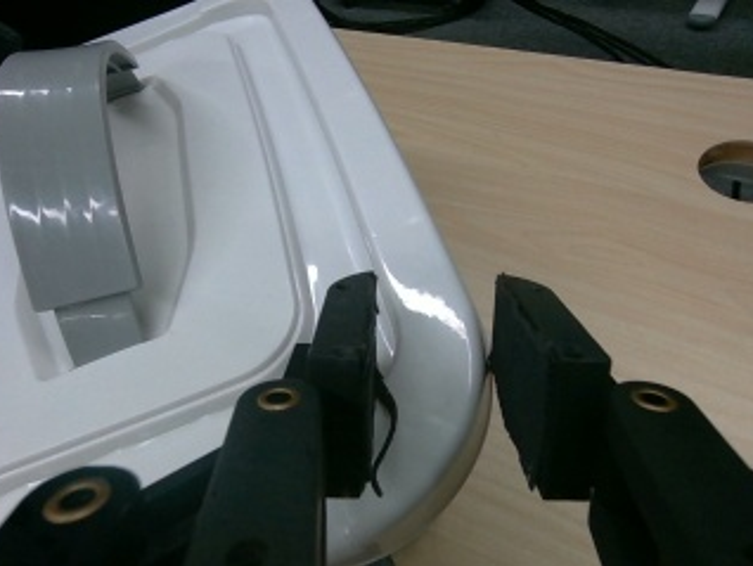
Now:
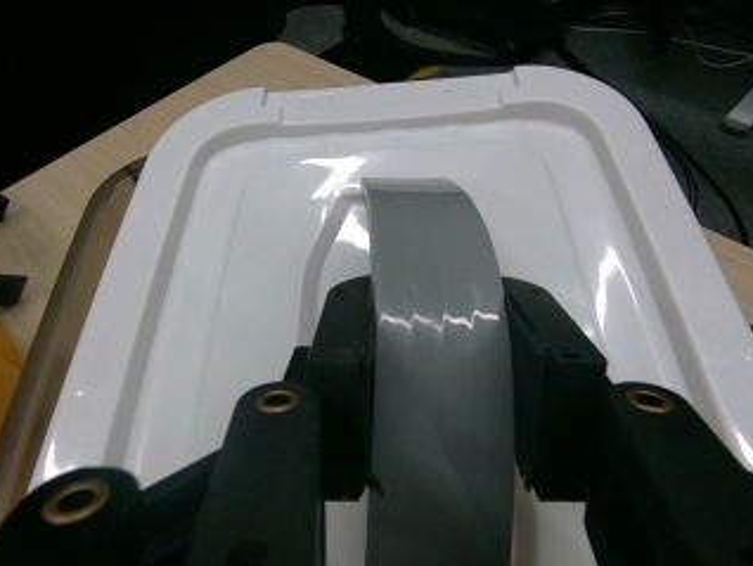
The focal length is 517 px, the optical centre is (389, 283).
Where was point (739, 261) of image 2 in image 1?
[694, 88]
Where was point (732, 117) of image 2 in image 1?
[696, 11]
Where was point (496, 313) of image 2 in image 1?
moved
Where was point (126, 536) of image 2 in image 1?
on the gripper
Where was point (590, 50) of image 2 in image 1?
out of view
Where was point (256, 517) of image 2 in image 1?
on the gripper
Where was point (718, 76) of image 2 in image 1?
out of view
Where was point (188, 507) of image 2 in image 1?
on the gripper
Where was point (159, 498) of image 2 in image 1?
on the gripper
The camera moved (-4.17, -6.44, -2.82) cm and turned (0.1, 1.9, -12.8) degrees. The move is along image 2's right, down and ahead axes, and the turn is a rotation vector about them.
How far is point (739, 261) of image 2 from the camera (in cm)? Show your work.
Same point in image 1: (694, 88)
Lens distortion: small
With the camera's turn undone = (694, 88) rotated by (-0.1, -1.9, 12.8) degrees = (706, 162)
Disparity in y = 162 − 261 = -99 px
Pixels from centre = 162 − 283 = -121 px
Depth = (focal length × move down − pixels from centre × move ahead) ÷ disparity = (517 × (-6.44) − (-121) × (-2.82)) ÷ (-99) = (-3329.48 − 341.22) ÷ (-99) = -3670.7 ÷ (-99) = 37.1 cm
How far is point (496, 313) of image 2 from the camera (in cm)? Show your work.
Same point in image 1: it moved, so can't triangulate
Depth ≈ 8.2 cm
